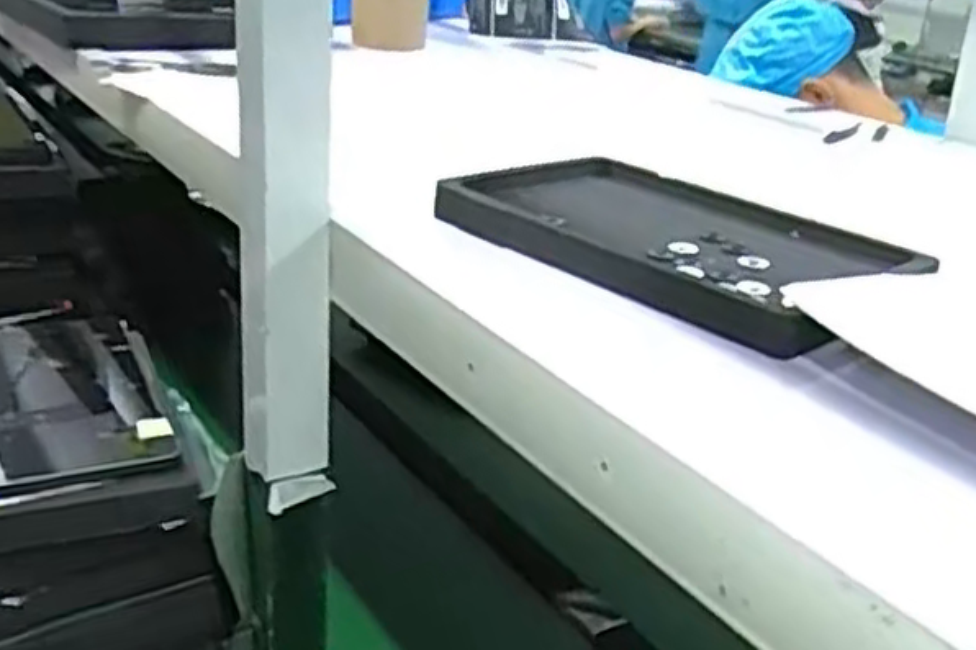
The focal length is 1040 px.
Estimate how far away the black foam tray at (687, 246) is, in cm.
58.5
